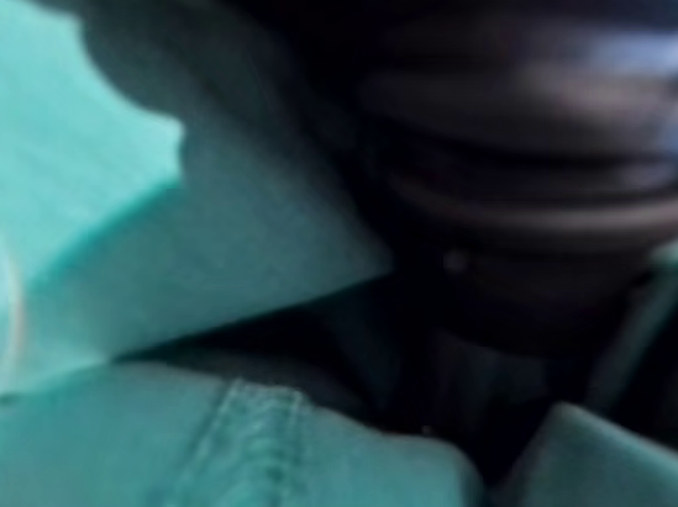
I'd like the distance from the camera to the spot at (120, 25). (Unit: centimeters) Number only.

6.3

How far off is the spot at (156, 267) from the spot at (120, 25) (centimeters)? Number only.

3.9

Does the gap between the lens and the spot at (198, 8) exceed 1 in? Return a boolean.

true

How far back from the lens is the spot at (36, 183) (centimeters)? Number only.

6.0

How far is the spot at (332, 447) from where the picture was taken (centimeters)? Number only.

6.0

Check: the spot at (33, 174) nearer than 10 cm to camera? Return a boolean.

true

